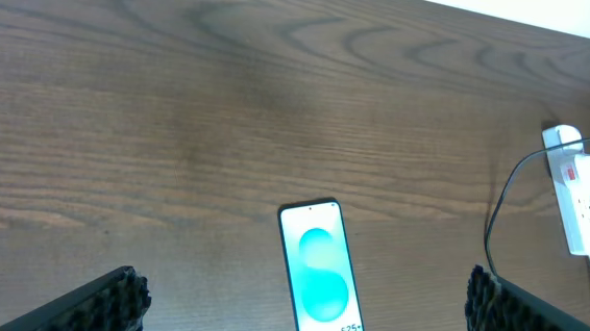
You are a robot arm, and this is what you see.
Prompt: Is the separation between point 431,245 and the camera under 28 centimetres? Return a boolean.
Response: false

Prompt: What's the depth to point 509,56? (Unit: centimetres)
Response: 56.8 centimetres from the camera.

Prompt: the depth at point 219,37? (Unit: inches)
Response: Its depth is about 16.5 inches.

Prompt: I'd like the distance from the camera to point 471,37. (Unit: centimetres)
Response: Point 471,37 sits about 55.2 centimetres away.

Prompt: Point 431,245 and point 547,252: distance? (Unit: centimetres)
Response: Just about 21.0 centimetres.

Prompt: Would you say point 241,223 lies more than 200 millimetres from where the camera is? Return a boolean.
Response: true

